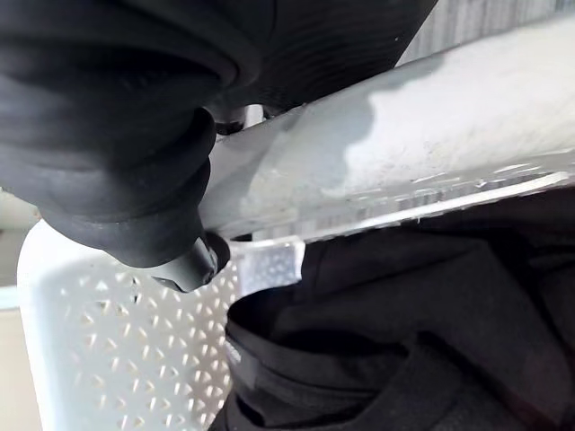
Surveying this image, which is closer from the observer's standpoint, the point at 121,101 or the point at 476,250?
the point at 121,101

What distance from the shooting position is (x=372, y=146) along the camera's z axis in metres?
0.079

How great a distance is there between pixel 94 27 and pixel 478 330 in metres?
0.156

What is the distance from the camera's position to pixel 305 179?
8.7 cm

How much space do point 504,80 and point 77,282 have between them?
0.523 feet

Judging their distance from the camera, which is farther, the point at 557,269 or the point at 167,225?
the point at 557,269

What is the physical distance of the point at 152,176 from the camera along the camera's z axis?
53 mm

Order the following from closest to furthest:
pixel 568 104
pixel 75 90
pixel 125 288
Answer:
pixel 75 90 < pixel 568 104 < pixel 125 288

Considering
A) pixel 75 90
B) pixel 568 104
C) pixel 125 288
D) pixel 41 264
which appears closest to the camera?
pixel 75 90

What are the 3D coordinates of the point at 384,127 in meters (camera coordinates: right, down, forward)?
(0.029, -0.027, 0.076)

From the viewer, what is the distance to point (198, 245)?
84 mm

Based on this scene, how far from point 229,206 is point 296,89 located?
4.4 centimetres

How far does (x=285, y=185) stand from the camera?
89 millimetres

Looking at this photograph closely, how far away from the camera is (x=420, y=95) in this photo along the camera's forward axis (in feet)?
0.231

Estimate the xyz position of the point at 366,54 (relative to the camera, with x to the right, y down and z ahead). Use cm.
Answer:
(2.2, -4.3, 6.8)

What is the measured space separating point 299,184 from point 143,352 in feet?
0.435

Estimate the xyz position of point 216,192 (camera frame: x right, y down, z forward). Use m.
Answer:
(-0.022, -0.011, 0.095)

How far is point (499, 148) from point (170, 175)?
86 millimetres

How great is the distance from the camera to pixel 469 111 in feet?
0.232

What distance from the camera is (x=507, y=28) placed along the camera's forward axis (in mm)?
63

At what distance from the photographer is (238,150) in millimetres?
88

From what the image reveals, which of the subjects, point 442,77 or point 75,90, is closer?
point 75,90

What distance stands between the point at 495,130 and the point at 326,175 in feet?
0.151
